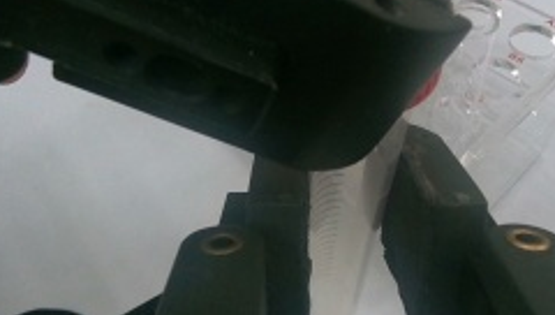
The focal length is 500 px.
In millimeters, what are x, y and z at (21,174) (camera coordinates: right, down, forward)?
(-127, 9, 258)

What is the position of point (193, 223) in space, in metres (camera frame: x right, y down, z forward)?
(-0.038, 0.030, 0.230)

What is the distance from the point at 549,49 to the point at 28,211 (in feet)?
0.767

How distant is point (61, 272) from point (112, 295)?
2.8cm

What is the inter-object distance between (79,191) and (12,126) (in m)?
0.065

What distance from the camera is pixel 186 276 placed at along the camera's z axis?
0.066m

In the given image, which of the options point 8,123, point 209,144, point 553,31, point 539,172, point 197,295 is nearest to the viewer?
point 197,295

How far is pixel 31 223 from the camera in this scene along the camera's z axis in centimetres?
24.1

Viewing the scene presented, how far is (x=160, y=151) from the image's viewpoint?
0.257m

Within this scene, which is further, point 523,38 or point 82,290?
point 82,290

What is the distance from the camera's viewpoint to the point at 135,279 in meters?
0.217

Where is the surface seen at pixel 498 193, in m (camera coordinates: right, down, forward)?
(0.098, 0.016, 0.215)

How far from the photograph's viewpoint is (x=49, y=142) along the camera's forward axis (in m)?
0.269

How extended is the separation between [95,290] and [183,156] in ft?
0.245

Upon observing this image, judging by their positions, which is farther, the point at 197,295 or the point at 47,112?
the point at 47,112

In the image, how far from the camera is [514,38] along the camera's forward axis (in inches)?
6.98

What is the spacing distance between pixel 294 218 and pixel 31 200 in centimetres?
21.5

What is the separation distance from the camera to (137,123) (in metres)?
0.270

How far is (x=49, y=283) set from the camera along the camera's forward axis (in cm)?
22.1

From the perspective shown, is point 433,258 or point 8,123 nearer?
point 433,258

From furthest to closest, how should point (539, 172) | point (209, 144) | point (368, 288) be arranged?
1. point (209, 144)
2. point (539, 172)
3. point (368, 288)

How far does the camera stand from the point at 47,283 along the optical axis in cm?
22.1

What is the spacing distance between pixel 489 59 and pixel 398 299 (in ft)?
0.322
